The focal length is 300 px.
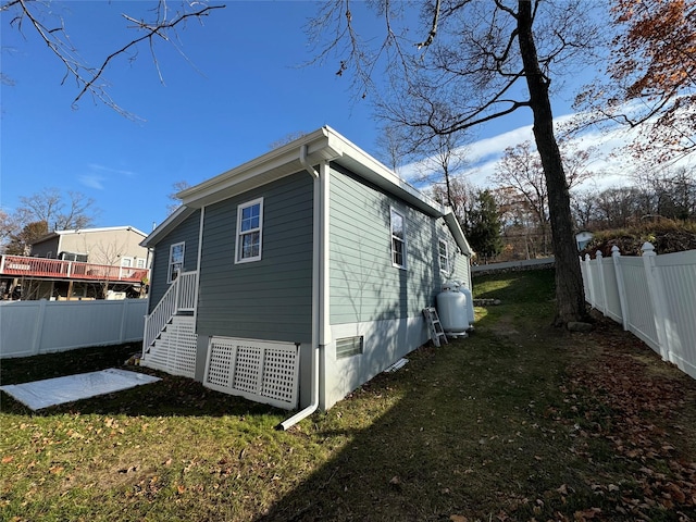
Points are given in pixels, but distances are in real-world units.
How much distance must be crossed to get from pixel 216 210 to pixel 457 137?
38.2 feet

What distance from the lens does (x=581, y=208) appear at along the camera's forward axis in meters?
32.0

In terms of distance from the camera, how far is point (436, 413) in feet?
15.0

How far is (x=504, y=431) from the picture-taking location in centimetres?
389

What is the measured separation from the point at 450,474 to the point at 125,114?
5.22 metres

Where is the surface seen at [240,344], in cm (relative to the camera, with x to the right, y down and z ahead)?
(-221, 172, 626)

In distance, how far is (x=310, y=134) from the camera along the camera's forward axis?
520 cm

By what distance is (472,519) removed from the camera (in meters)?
2.56

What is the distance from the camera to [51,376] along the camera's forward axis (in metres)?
7.66

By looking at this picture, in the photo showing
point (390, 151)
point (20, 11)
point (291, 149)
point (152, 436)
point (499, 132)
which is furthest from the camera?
point (390, 151)

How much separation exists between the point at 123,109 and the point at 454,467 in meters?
5.32

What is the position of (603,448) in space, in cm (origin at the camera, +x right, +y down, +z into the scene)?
(279, 206, 332)

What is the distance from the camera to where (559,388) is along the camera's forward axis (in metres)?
4.93

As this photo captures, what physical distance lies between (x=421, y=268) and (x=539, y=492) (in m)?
6.45

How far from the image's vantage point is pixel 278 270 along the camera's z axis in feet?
19.3

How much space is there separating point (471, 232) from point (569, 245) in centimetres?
1761

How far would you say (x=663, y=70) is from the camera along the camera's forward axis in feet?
29.3

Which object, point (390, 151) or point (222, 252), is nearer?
point (222, 252)

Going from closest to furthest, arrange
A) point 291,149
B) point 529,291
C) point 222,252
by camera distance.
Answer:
1. point 291,149
2. point 222,252
3. point 529,291

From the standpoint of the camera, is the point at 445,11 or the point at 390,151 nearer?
the point at 445,11

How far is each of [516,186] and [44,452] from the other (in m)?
31.6

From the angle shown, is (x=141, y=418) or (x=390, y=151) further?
(x=390, y=151)

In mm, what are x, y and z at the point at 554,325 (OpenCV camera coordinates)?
(5438, 1707, 8000)
